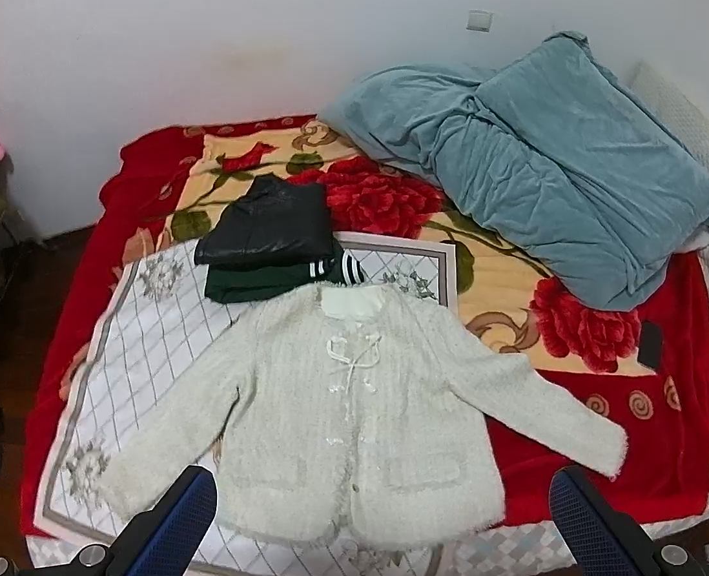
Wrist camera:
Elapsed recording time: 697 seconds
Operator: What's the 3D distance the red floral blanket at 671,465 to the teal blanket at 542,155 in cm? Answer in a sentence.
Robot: The actual distance between the red floral blanket at 671,465 and the teal blanket at 542,155 is close to 71.0 centimeters.
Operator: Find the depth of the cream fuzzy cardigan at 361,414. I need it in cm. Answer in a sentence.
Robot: The cream fuzzy cardigan at 361,414 sits 60.9 centimeters from the camera.
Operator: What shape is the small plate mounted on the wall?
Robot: Roughly rectangular
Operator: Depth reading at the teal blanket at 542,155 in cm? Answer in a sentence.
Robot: Relative to the camera, the teal blanket at 542,155 sits at a depth of 80.4 centimeters.
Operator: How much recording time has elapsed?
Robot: The elapsed recording time is 697 seconds.
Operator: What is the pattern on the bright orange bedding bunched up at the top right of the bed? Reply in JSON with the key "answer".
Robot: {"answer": "The bunched-up bedding at the top right is not bright orange; it is a plain greyish blue with no printed pattern."}
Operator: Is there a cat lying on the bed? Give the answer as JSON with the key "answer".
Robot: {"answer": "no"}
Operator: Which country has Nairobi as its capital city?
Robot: Kenya
